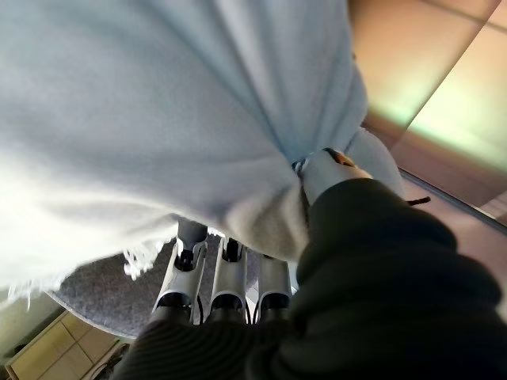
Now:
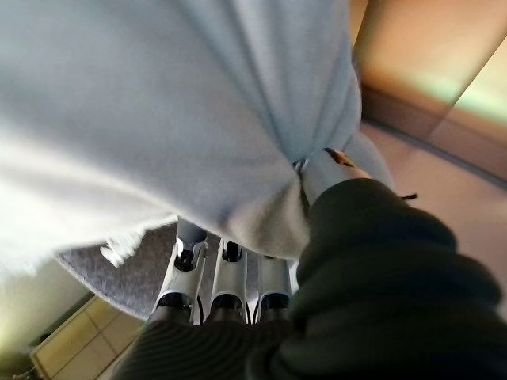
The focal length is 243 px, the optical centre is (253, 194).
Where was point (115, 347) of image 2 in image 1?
[91, 356]
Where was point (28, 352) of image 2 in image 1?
[2, 364]
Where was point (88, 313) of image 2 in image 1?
[63, 324]
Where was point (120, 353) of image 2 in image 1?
[97, 362]
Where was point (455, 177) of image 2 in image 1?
[409, 192]
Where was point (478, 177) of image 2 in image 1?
[429, 192]
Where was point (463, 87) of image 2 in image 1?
[414, 114]
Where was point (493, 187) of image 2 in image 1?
[442, 201]
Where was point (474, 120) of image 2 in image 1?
[424, 143]
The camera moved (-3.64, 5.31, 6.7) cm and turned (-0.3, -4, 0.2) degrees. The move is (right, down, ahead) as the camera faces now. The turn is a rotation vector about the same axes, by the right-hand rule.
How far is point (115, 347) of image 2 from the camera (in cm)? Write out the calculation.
Match in image 1: (91, 356)
Lens distortion: small
Corrected for the turn = (91, 356) rotated by (0.3, 4, -0.2) degrees = (115, 348)
Shift in y = 348 - 347 = 1 px, too small to triangulate
Estimated depth ≈ 114.2 cm
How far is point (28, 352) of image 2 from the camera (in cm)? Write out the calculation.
Match in image 1: (2, 364)
Lens distortion: too large to triangulate
Estimated depth ≈ 115.8 cm
